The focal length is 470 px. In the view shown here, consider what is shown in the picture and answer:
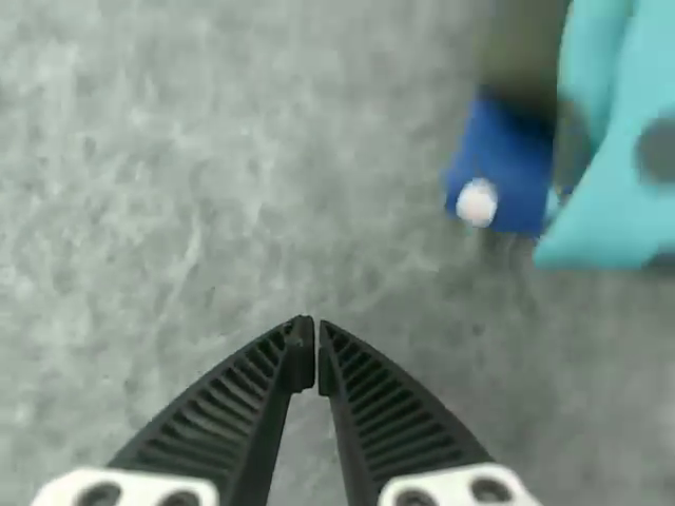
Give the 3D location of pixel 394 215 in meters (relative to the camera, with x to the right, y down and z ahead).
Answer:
(0.015, -0.012, 0.149)

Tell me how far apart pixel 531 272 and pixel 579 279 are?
0.015 metres

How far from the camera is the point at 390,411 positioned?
96 millimetres

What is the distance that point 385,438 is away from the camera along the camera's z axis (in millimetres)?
91

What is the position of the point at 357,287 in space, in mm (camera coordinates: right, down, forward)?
(3, 10, 146)

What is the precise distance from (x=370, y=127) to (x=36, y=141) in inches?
4.20

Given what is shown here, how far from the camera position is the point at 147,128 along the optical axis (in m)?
0.152

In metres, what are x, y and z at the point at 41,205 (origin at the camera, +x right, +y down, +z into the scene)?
(-0.096, -0.015, 0.149)

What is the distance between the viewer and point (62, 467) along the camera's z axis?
5.44 inches

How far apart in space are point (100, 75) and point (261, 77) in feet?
0.171

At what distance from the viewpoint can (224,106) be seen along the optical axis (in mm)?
153

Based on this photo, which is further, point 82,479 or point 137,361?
point 137,361

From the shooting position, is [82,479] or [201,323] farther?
[201,323]

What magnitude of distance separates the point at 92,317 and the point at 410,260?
98 mm

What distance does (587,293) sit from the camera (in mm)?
146

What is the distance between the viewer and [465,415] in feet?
0.462

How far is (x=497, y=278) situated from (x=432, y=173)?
0.126ft

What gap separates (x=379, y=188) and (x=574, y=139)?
0.072 m

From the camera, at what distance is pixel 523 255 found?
5.80 inches

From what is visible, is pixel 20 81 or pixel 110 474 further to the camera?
pixel 20 81

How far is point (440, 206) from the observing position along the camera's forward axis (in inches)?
5.86
